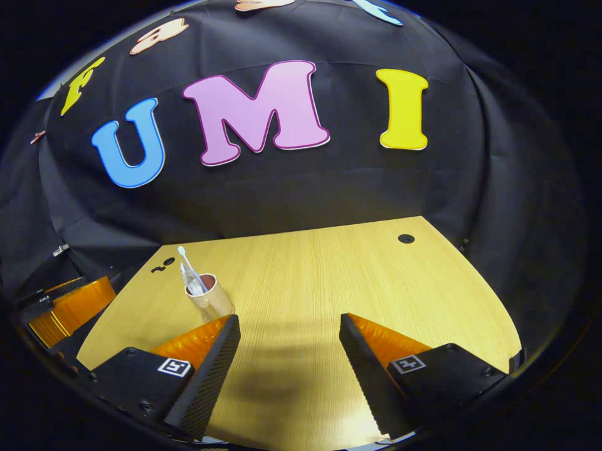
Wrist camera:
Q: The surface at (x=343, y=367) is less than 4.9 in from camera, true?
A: no
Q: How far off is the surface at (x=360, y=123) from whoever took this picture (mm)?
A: about 466 mm
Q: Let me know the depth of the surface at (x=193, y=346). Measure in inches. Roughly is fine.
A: about 3 in
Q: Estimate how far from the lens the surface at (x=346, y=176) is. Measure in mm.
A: about 566 mm
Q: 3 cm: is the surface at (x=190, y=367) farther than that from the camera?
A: yes
